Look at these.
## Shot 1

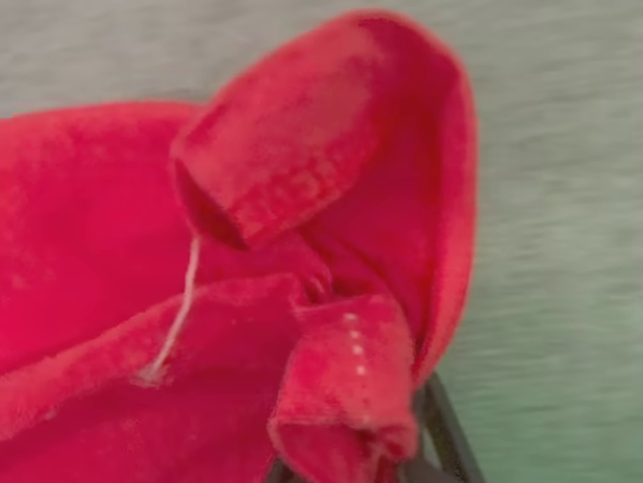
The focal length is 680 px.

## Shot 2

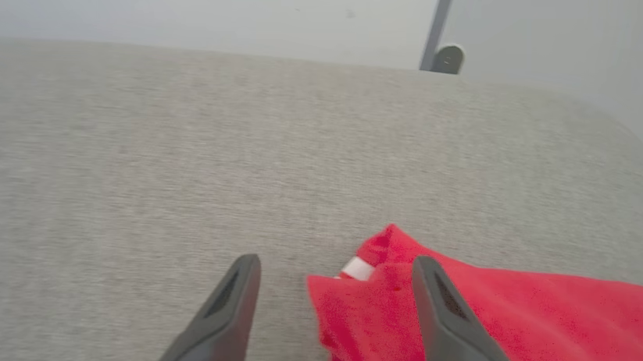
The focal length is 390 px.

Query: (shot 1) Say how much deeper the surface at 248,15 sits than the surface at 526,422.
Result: roughly 21 millimeters
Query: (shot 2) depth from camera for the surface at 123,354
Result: roughly 171 millimeters
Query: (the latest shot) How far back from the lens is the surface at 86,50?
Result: roughly 329 millimeters
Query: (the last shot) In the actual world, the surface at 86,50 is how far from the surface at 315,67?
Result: roughly 192 millimeters
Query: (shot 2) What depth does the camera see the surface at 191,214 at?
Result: roughly 220 millimeters
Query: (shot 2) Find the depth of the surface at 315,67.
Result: roughly 338 millimeters
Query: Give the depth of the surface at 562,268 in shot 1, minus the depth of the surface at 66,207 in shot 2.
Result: -97 millimeters
